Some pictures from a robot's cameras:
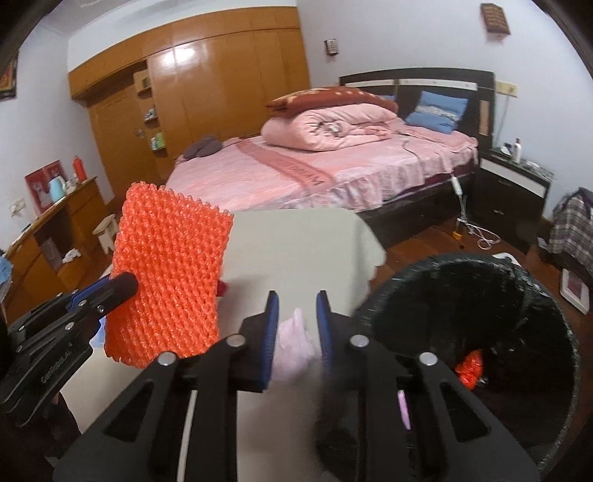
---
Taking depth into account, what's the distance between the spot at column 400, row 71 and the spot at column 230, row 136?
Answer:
2.36 m
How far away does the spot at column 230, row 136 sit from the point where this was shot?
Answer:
2.89 m
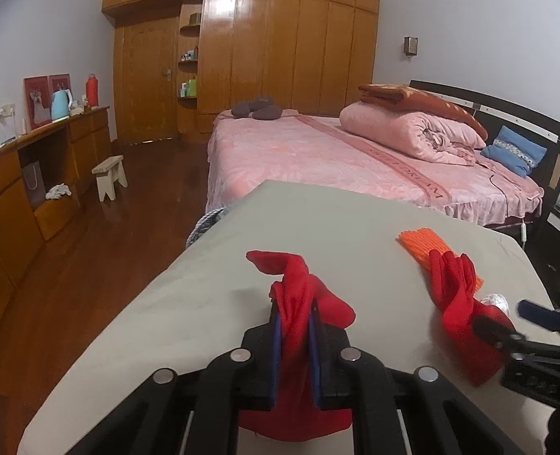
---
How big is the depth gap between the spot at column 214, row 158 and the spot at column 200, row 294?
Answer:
0.85 m
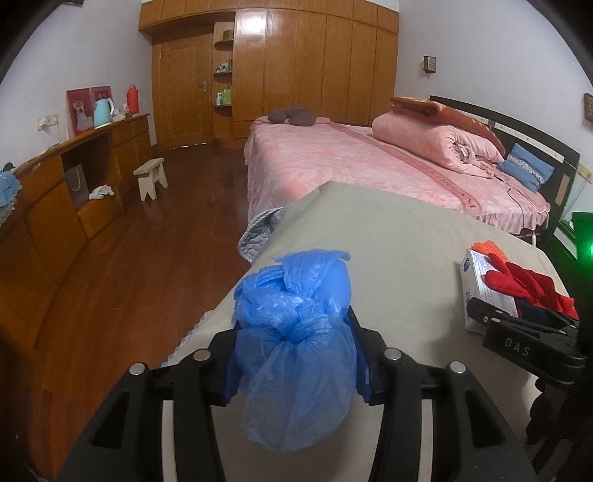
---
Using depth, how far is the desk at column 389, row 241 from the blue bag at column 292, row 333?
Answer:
0.22 m
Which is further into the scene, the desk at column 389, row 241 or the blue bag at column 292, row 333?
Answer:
The desk
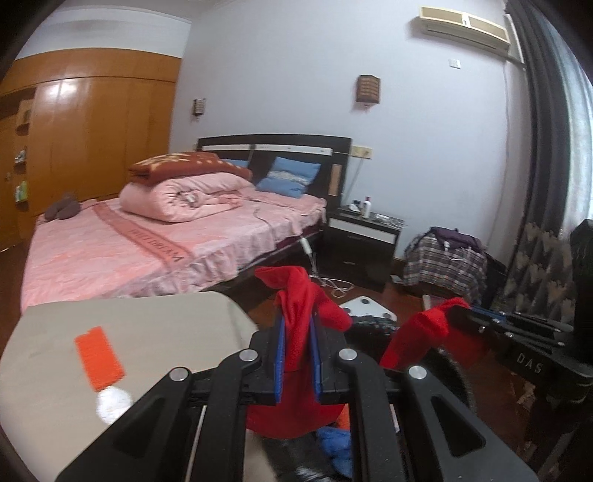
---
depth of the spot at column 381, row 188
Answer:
1.63 m
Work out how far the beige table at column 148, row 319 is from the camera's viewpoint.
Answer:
0.35 m
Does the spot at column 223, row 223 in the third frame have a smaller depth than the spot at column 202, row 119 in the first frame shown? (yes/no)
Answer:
Yes
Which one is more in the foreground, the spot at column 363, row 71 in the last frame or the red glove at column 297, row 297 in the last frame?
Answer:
The red glove at column 297, row 297 in the last frame
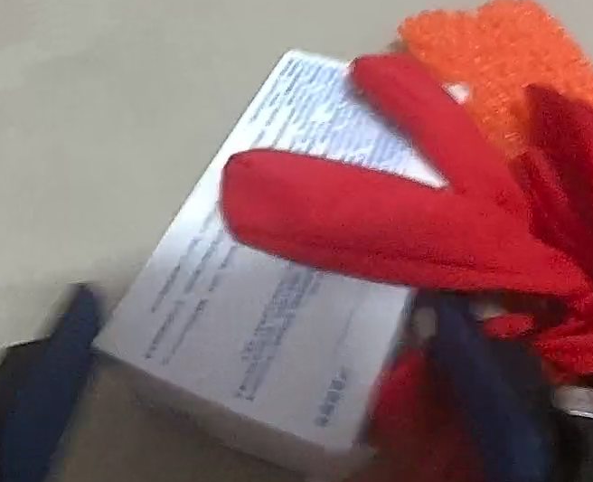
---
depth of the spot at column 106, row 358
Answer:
0.10 m
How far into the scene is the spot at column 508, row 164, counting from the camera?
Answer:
0.13 m
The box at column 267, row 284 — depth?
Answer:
0.11 m
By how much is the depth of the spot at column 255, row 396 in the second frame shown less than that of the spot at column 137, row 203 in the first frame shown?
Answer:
0.08 m
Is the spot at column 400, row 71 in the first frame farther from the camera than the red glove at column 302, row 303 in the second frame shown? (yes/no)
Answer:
Yes
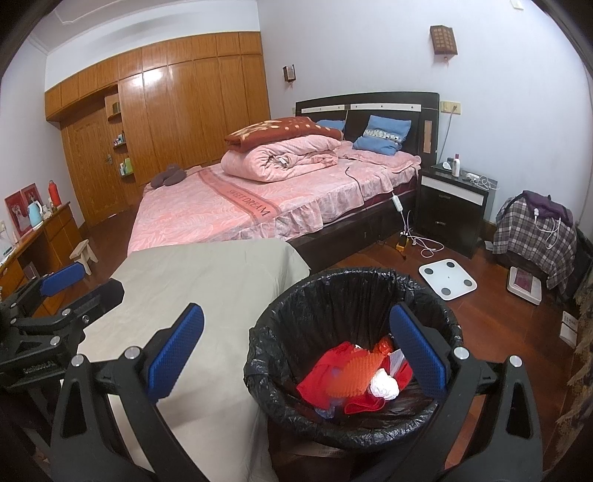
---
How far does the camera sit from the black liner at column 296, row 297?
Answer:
0.41 m
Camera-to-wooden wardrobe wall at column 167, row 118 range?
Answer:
2.47 m
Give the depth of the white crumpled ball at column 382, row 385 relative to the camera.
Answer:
0.29 m
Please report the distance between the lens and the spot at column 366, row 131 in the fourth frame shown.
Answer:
1.55 m
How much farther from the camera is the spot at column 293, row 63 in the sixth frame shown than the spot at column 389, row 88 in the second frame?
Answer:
1.32 m
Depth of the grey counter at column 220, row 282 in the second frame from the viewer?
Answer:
0.26 m
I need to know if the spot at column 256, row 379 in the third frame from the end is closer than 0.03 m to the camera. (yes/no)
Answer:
No
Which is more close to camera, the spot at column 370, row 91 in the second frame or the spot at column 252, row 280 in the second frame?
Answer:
The spot at column 252, row 280 in the second frame
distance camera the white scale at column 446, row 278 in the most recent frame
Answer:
1.04 m
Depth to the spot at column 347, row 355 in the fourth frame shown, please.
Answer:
0.08 m
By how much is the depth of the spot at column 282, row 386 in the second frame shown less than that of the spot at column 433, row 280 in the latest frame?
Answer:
0.95 m
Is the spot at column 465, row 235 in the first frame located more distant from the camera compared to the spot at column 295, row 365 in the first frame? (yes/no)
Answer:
Yes
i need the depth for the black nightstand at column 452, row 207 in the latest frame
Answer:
1.16 m
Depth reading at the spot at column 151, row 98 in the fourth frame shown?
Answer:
2.18 m
